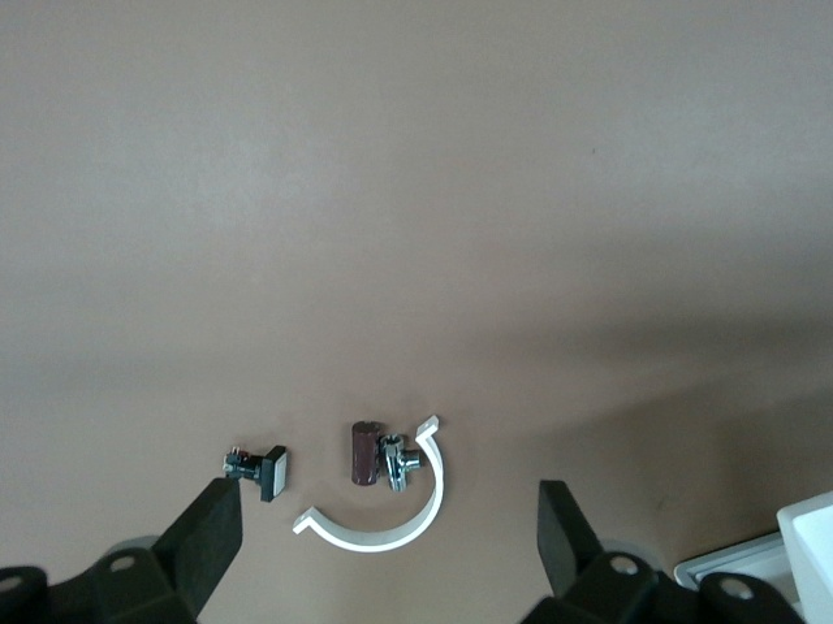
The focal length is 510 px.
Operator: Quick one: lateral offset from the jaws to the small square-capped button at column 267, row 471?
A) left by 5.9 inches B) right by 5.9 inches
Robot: A)
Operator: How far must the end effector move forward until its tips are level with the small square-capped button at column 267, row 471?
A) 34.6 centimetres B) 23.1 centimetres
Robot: A)
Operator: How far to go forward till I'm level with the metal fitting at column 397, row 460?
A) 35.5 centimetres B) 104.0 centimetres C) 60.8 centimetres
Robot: A)
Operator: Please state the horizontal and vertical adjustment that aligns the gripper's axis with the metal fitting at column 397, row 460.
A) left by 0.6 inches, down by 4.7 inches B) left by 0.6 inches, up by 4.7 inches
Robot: A)
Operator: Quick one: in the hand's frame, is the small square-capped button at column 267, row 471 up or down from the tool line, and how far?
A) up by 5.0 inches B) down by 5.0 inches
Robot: B)
